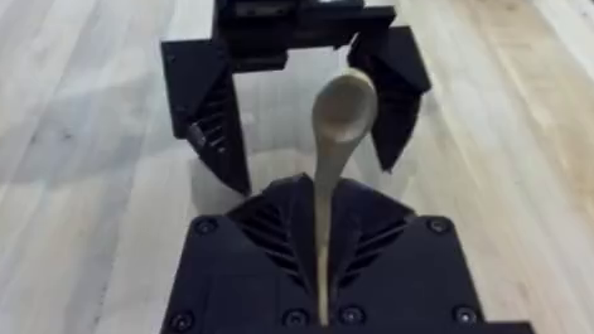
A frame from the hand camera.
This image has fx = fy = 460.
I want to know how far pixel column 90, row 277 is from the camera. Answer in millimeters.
Roughly 316 millimeters.
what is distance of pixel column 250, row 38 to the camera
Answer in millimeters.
Roughly 320 millimeters.
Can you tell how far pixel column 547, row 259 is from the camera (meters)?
Roughly 0.336 meters.
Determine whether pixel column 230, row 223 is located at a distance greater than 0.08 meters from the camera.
Yes.
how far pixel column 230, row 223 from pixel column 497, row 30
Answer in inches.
Roughly 20.0 inches.
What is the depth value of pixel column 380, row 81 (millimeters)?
Roughly 322 millimeters.
